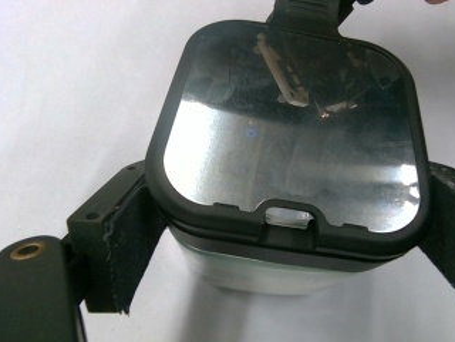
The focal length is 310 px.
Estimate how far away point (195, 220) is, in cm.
7.1
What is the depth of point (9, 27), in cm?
21.1
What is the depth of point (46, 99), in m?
0.19
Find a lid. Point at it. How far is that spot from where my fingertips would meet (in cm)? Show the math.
Where the fingertips would meet: at (280, 176), depth ≈ 11.2 cm
Lid: at (287, 144), depth ≈ 8.0 cm
Ahead = object depth - fingertip depth = 8.0 - 11.2 = -3.2 cm
Right of the fingertips ≈ -0.1 cm
Down from the fingertips ≈ -0.9 cm
Straight-line distance = sqrt(ahead^2 + right^2 + down^2) = sqrt((-3.2)^2 + (-0.1)^2 + (-0.9)^2) = 3.3 cm
